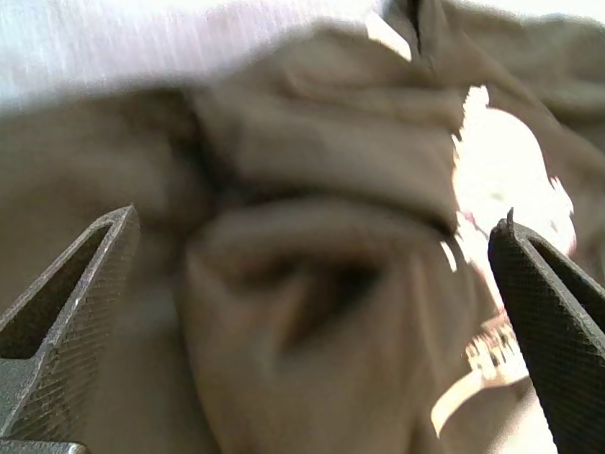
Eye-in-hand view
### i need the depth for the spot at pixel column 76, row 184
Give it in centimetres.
approx. 16.0 centimetres

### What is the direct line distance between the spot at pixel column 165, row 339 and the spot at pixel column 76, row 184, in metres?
approx. 0.064 metres

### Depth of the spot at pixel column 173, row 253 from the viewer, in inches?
approx. 7.0 inches

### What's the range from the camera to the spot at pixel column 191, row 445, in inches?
approx. 6.7 inches

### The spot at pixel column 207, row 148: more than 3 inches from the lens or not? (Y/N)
Y

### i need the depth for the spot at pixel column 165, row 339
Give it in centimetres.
approx. 17.2 centimetres

